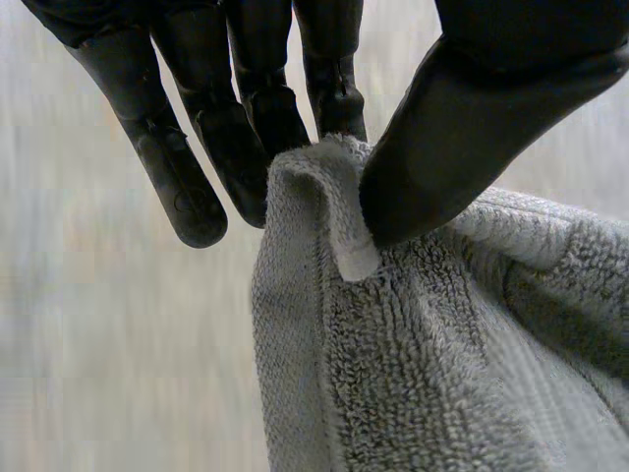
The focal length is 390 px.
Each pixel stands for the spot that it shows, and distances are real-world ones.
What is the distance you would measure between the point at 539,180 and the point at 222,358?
605 millimetres

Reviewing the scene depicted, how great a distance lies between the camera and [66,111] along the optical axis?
0.477 metres

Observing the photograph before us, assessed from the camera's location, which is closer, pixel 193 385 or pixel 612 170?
pixel 193 385

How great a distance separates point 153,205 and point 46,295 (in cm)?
16.0

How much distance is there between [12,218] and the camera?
0.447 meters

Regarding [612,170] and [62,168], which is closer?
[62,168]

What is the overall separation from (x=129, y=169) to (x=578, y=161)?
2.501ft

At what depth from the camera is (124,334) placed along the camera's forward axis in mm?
464

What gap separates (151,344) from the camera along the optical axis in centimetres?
47.2

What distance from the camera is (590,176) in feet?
2.347

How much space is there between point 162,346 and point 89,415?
0.351 feet

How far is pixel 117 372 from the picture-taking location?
1.500 ft

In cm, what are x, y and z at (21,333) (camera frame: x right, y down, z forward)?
(-33.5, 10.8, 43.4)

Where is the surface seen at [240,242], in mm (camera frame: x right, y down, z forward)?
(-101, 4, 519)

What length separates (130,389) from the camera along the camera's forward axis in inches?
18.05

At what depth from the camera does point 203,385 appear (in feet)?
1.584

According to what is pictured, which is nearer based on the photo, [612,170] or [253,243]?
[253,243]

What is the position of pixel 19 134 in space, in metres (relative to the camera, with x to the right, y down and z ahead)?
(-0.356, -0.126, 0.459)

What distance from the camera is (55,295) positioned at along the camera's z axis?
44.9 cm

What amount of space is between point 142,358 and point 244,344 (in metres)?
0.123

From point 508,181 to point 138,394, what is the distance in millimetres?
647
